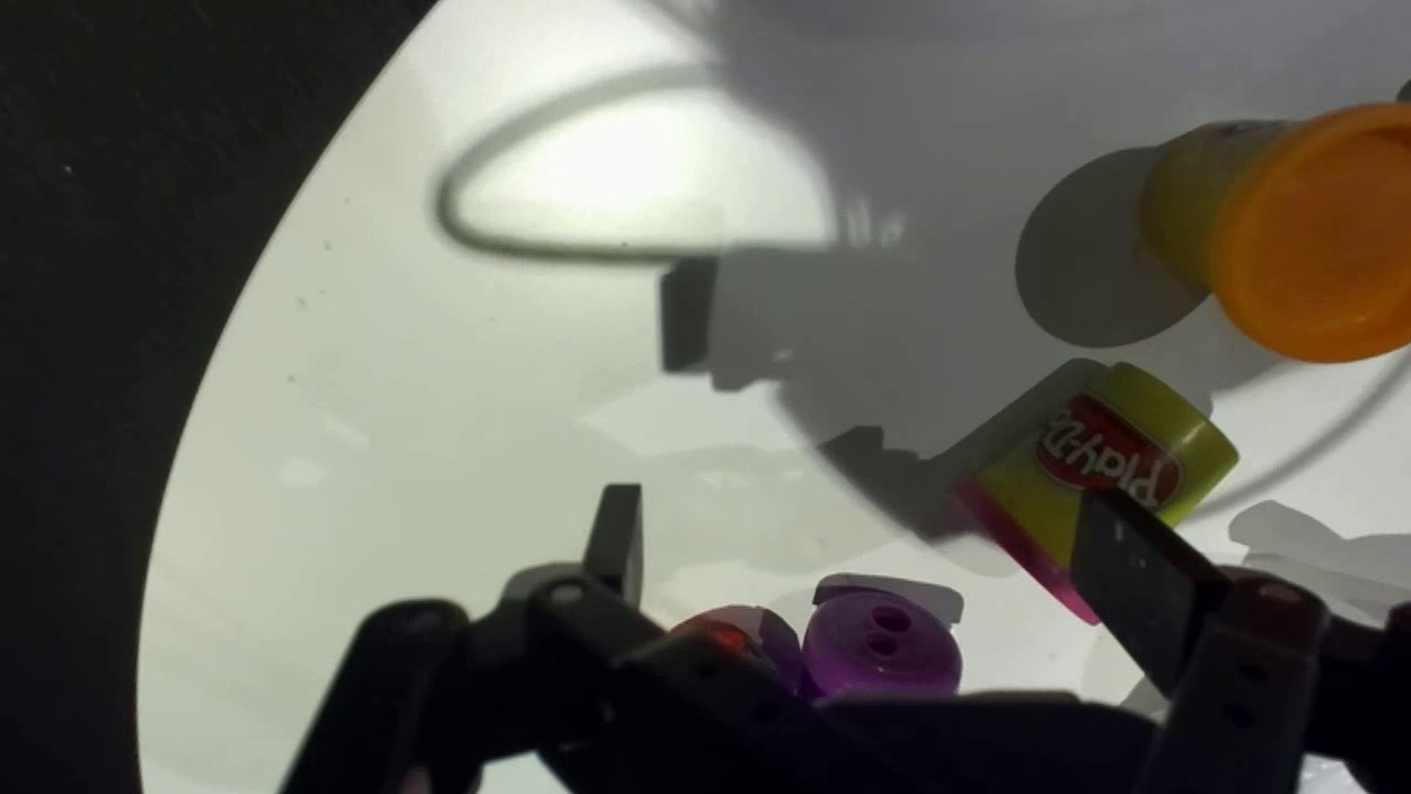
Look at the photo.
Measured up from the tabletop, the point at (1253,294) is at 53 mm.
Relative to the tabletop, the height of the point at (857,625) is 26 mm.
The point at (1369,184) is 53 mm above the tabletop.
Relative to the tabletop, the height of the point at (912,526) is 0 mm.
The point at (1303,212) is 52 mm above the tabletop.
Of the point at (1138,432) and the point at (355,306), the point at (355,306) is lower.
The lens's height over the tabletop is 217 mm.
